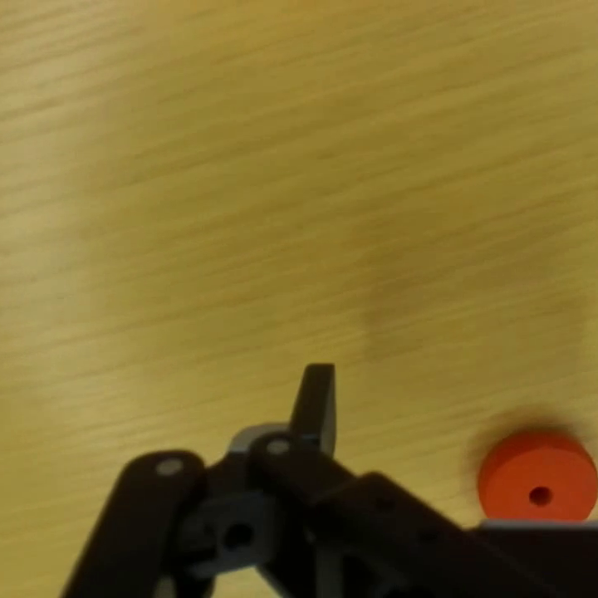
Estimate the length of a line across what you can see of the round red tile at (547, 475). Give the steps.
True span ≈ 3.6 cm
Edges: (479, 474), (597, 477)
Span in the image = √((597 − 479)² + (477 − 474)²) = 118 px
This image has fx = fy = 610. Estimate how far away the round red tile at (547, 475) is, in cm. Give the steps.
Depth = focal length × true span ÷ span in the image = 610 × 3.6 ÷ 118 = 18.6 cm
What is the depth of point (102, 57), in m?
0.154
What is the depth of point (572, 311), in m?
0.179
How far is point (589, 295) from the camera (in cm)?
17.8
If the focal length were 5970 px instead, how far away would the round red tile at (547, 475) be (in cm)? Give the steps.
Depth = focal length × true span ÷ span in the image = 5970 × 3.6 ÷ 118 = 182.1 cm
